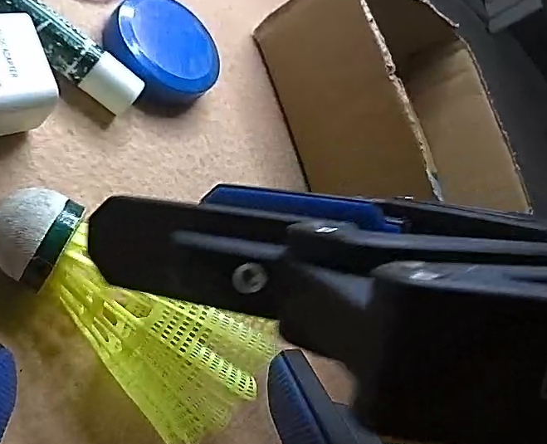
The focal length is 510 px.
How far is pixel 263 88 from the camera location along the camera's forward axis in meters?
0.244

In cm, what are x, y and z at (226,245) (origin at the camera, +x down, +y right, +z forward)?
(0.4, -0.8, 8.8)

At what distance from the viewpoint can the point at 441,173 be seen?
0.357m

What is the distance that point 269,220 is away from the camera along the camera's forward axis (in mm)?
91

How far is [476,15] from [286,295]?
954mm

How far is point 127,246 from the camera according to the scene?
98mm

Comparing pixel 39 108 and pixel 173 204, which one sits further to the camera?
pixel 39 108

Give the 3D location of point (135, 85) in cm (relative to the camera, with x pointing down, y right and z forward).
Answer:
(-4.7, -4.5, 16.4)

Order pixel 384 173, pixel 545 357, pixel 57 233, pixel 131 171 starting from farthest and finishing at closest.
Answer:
1. pixel 384 173
2. pixel 131 171
3. pixel 57 233
4. pixel 545 357

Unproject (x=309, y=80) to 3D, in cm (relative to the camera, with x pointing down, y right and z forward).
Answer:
(-6.5, 1.9, 23.4)

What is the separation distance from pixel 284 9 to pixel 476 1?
30.68 inches

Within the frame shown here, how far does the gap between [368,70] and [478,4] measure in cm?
80.9

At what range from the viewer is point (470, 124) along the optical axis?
34.4cm

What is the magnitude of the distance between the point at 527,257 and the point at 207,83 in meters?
0.149

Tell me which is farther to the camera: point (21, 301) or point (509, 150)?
point (509, 150)

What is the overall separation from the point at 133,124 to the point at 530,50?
1.305 m

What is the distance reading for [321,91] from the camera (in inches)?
9.07

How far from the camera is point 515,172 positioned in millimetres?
330

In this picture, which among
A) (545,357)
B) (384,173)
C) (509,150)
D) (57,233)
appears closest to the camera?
(545,357)

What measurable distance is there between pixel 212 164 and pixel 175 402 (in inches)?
4.08

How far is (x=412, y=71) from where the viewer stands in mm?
360

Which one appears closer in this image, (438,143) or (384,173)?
(384,173)

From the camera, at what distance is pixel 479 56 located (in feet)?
2.322
